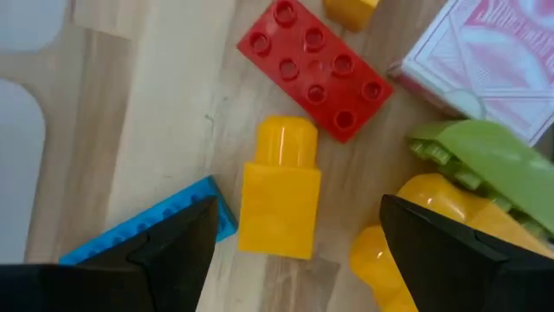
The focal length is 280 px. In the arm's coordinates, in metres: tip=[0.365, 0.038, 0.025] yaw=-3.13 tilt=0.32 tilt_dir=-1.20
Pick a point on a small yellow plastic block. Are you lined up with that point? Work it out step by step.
Small yellow plastic block: at (280, 191)
Where the gripper would land: (305, 205)
Offset right in the image ≈ -0.010 m
Offset up in the image ≈ 0.006 m
Image right, in the arm's axes = (cos(yaw), sin(yaw)) = (cos(-3.13), sin(-3.13)) = (-1.000, -0.012)
Image up, in the arm's axes = (-sin(yaw), cos(yaw)) = (0.012, -1.000)
Move = offset right · image right + offset up · image up = -0.010 · (-1.000, -0.012) + 0.006 · (0.012, -1.000) = (0.010, -0.006) m
New position = tip + move = (0.365, 0.038) + (0.010, -0.006) = (0.375, 0.032) m
Length of the move = √(0.010² + (-0.006)²) = 0.012 m
Lined up (within 0.02 m)? 0.012 < 0.02, so yes
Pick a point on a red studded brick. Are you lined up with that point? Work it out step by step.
Red studded brick: at (316, 67)
Where the gripper would land: (305, 205)
Offset right in the image ≈ 0.005 m
Offset up in the image ≈ 0.057 m
Image right, in the arm's axes = (cos(yaw), sin(yaw)) = (cos(-3.13), sin(-3.13)) = (-1.000, -0.012)
Image up, in the arm's axes = (-sin(yaw), cos(yaw)) = (0.012, -1.000)
Move = offset right · image right + offset up · image up = 0.005 · (-1.000, -0.012) + 0.057 · (0.012, -1.000) = (-0.004, -0.057) m
New position = tip + move = (0.365, 0.038) + (-0.004, -0.057) = (0.361, -0.019) m
Length of the move = √((-0.004)² + (-0.057)²) = 0.057 m
Lined up (within 0.02 m)? 0.057 ≥ 0.02, so no
